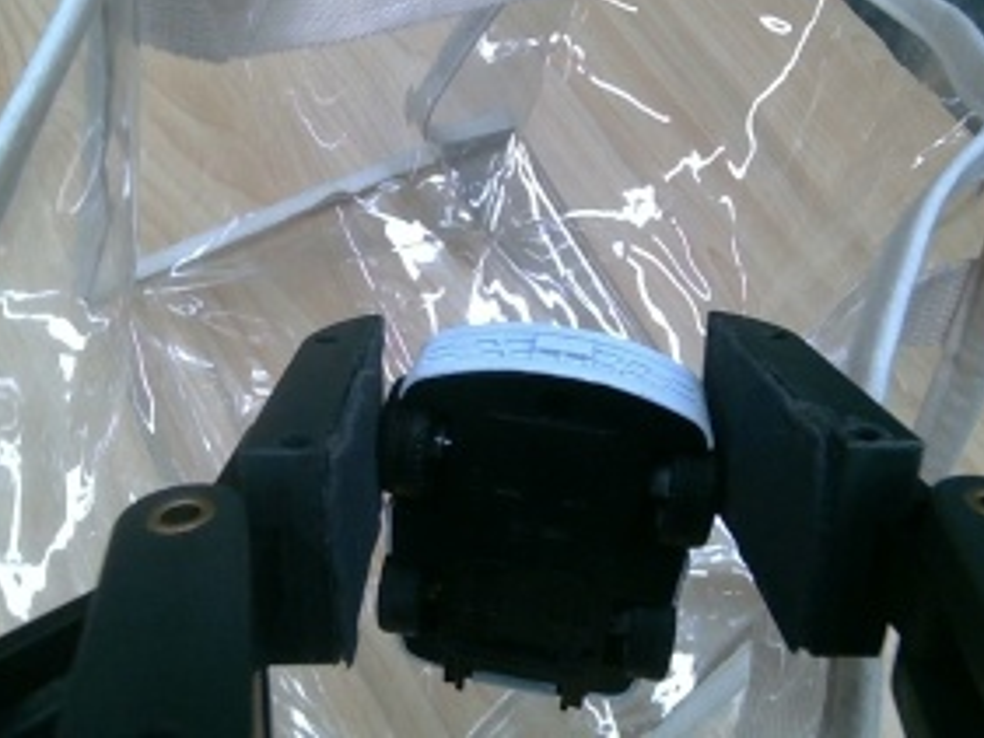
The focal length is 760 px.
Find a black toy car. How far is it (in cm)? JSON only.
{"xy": [537, 543], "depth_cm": 9.4}
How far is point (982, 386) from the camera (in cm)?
16.9
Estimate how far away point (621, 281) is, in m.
0.33
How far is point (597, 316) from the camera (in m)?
0.32
